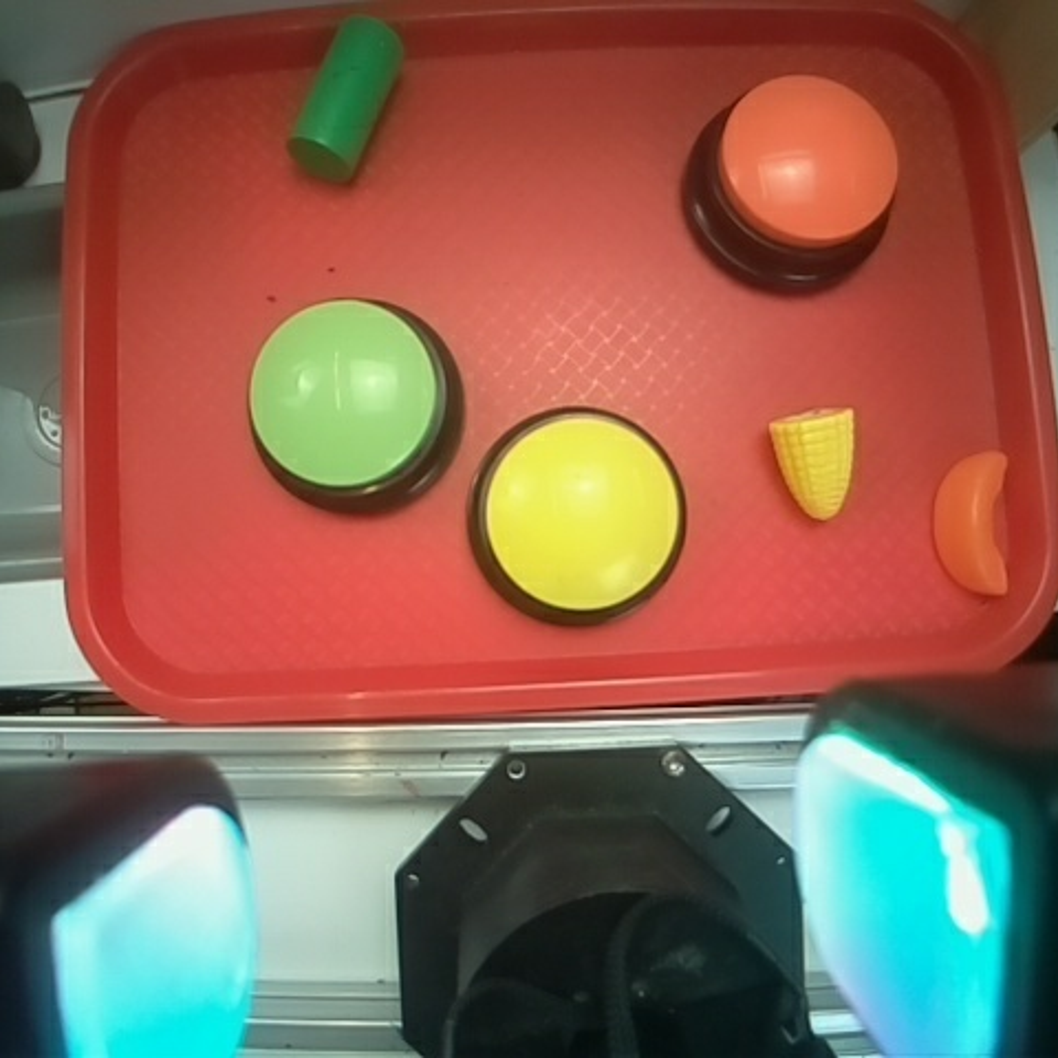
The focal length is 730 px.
**Question:** If I want to set a napkin beside the green button at (351, 400) on the side facing the orange button at (807, 162), which side of the green button at (351, 400) is that in the image, left or right?
**Answer:** right

**Question:** Facing the same way as the lens, would the green button at (351, 400) be off to your left or right?
**Answer:** left

**Question:** Which way, right or left, should the view swing so the shot moves off the yellow button at (578, 510) and onto the orange button at (807, 162)?
**Answer:** right

